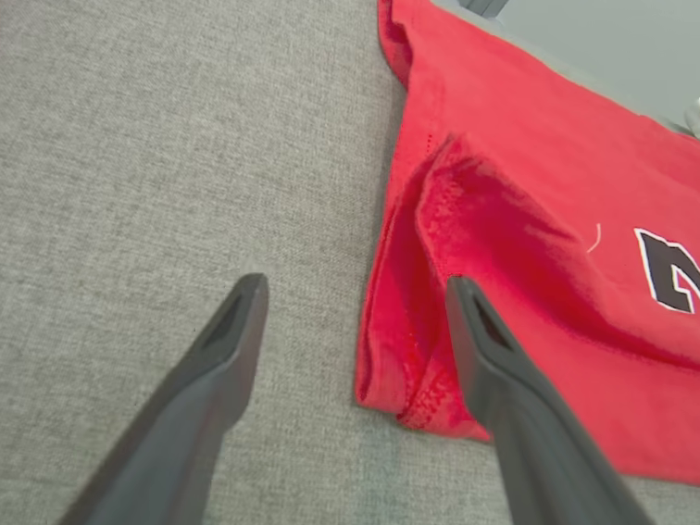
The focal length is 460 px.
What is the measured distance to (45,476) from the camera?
97mm

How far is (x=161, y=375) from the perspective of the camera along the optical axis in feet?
0.374

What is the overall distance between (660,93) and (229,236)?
75.7 centimetres

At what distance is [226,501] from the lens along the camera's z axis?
108mm

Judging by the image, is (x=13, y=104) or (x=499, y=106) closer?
(x=13, y=104)

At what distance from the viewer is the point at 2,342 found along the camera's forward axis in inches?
4.08

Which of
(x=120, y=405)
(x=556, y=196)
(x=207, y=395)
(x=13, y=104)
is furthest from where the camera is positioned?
(x=556, y=196)

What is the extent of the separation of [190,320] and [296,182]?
0.200ft

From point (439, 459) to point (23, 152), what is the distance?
149 mm

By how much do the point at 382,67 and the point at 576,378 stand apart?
0.155m

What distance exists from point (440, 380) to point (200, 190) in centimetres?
9.3

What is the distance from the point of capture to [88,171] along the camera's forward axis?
130 mm

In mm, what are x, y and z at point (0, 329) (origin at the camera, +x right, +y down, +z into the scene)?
(-83, 16, 104)

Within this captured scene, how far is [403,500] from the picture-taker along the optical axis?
12.5 centimetres

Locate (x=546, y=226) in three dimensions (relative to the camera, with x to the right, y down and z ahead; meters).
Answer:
(0.066, -0.012, 0.152)

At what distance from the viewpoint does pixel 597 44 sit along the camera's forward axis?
1.985 feet

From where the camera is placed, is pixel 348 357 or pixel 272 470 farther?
pixel 348 357

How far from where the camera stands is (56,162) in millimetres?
127

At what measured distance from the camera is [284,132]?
165mm

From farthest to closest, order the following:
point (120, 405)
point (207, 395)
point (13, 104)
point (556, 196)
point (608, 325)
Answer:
point (556, 196) > point (608, 325) > point (13, 104) > point (120, 405) > point (207, 395)

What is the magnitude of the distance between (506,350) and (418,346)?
0.058m

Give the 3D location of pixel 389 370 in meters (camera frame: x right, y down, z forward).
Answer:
(0.012, 0.032, 0.133)

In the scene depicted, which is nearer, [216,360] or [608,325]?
[216,360]
